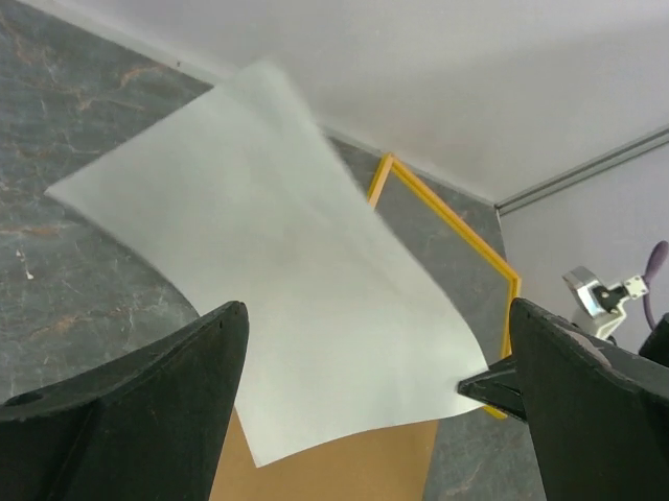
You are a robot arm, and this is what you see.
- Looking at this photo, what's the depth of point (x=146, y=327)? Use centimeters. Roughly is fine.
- The depth is 52 centimeters.
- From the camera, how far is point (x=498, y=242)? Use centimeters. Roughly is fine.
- The camera is 103 centimeters from point (x=498, y=242).
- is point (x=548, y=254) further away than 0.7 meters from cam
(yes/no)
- yes
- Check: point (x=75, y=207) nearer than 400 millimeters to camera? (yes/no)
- no
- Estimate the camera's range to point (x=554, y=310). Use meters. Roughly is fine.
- About 0.94 meters from the camera.
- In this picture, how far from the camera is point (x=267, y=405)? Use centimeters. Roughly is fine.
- Maybe 53 centimeters.
